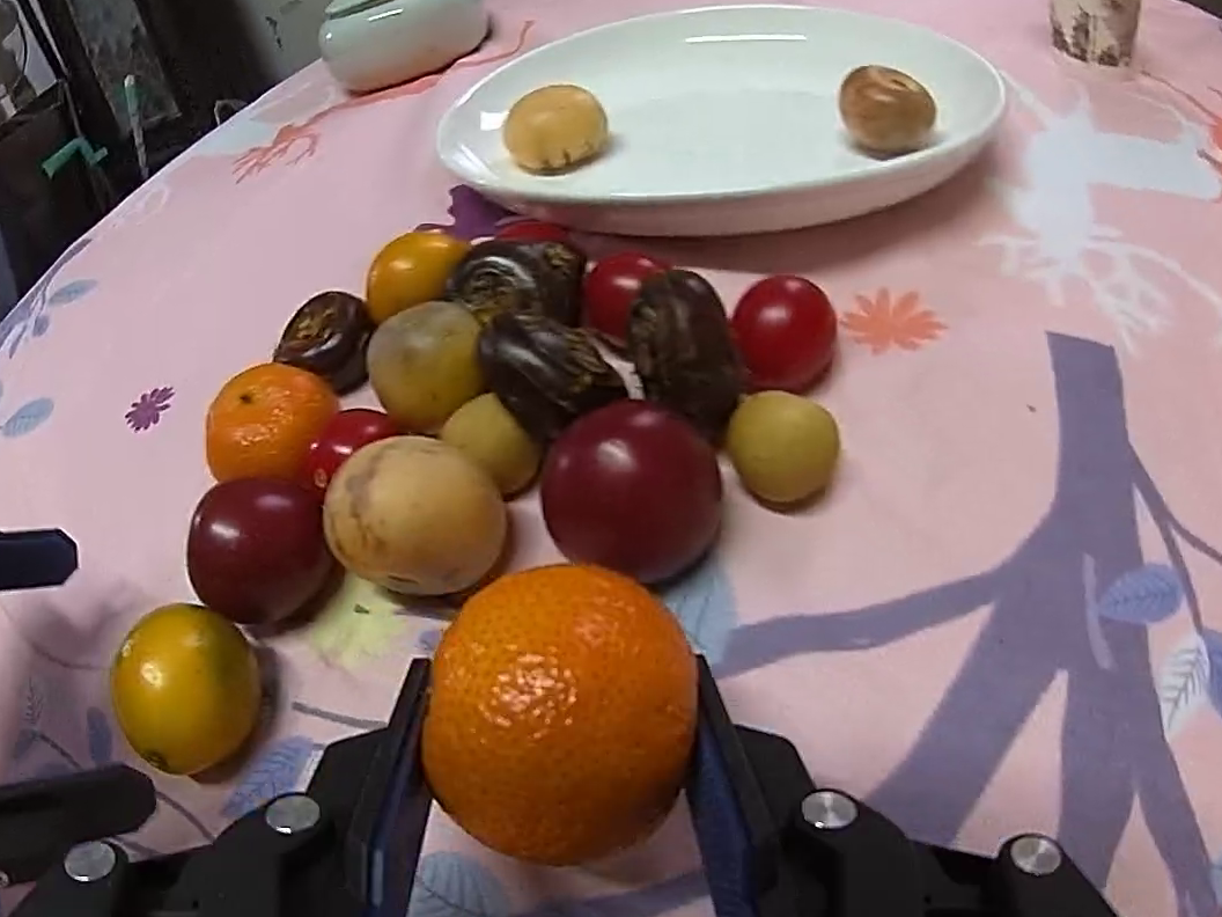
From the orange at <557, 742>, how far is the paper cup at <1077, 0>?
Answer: About 45.1 cm.
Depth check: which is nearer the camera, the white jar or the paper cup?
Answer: The paper cup.
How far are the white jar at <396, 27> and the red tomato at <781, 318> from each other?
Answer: About 44.2 cm.
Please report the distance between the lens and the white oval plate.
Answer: About 28.2 cm.
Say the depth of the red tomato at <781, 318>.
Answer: About 17.6 cm.
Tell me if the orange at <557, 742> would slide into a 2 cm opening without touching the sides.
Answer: No.
